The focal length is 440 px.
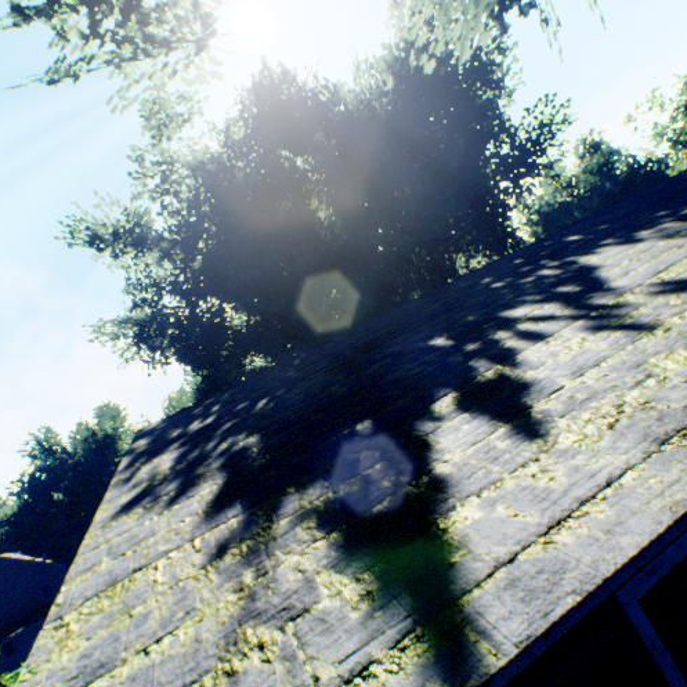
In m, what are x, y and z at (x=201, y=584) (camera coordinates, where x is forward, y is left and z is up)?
(1.87, 0.62, -1.06)

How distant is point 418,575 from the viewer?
1.39m

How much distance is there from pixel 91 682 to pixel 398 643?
1.20m

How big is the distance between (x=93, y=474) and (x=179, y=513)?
7325cm

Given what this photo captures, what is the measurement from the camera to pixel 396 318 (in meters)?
7.27

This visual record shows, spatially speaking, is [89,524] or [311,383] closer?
[311,383]

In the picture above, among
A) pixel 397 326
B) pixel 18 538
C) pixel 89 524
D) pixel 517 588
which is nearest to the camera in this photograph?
pixel 517 588

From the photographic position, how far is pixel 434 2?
36.8ft

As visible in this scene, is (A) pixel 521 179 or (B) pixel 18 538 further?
(B) pixel 18 538

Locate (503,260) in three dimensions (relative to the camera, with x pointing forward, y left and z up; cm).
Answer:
(886, -317, 161)

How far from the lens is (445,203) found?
24.0m

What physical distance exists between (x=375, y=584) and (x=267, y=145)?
26333 millimetres

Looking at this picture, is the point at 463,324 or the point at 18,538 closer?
the point at 463,324

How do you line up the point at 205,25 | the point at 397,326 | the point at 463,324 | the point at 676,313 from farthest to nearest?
the point at 205,25, the point at 397,326, the point at 463,324, the point at 676,313

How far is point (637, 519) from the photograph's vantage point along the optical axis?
4.12 ft

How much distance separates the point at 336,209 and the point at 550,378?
21.1 metres

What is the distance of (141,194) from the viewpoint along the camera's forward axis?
954 inches

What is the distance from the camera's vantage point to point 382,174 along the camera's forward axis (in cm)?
2162

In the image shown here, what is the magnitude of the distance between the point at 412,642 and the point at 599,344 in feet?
7.16

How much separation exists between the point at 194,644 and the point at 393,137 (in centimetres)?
2227

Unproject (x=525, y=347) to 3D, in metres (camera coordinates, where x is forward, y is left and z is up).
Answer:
(3.17, -1.31, -0.04)

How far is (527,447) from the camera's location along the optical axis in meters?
1.88

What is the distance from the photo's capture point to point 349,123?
1991 cm
